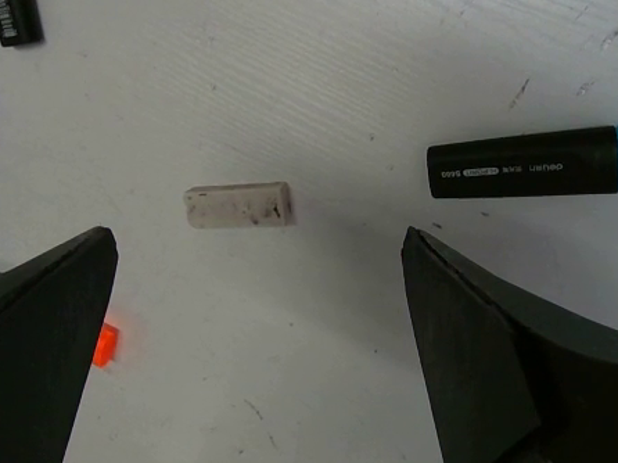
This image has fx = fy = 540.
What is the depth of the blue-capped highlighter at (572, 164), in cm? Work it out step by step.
Physical size ≈ 2.5 cm
Endpoints: (570, 131), (574, 193)
Apparent size = √((574 − 570)² + (193 − 131)²) = 62 px
Depth = focal length × physical size ÷ apparent size = 540 × 2.5 ÷ 62 = 21.8 cm
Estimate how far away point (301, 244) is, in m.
0.280
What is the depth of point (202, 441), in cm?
34.4
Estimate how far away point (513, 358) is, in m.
0.080
